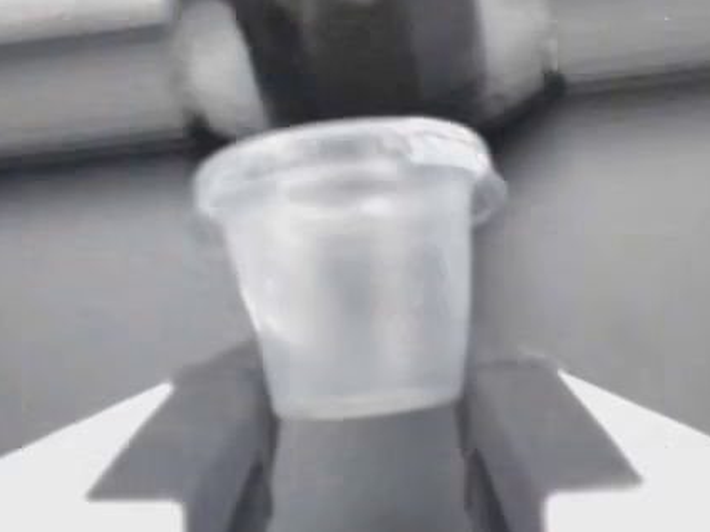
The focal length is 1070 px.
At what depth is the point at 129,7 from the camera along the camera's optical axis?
29.47 inches

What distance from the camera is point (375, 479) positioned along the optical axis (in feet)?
1.143

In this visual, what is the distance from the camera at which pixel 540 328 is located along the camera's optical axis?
398 mm

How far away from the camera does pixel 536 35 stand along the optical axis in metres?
0.579

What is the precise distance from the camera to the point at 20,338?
0.441 m

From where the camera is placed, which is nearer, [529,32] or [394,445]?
[394,445]

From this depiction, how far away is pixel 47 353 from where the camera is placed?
42.9 centimetres

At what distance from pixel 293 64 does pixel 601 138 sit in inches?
5.98

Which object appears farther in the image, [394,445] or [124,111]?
[124,111]

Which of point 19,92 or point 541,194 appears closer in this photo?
point 541,194

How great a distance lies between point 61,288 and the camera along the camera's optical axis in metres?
0.466

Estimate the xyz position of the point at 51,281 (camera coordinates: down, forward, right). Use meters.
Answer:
(0.007, 0.473, -0.133)

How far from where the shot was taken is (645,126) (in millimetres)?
510

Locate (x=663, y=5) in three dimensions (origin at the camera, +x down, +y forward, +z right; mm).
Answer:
(-152, 624, 180)

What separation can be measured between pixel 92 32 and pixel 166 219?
0.268 meters

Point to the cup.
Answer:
(350, 258)

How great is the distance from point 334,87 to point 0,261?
176 millimetres

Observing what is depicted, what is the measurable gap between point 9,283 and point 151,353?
0.318 ft
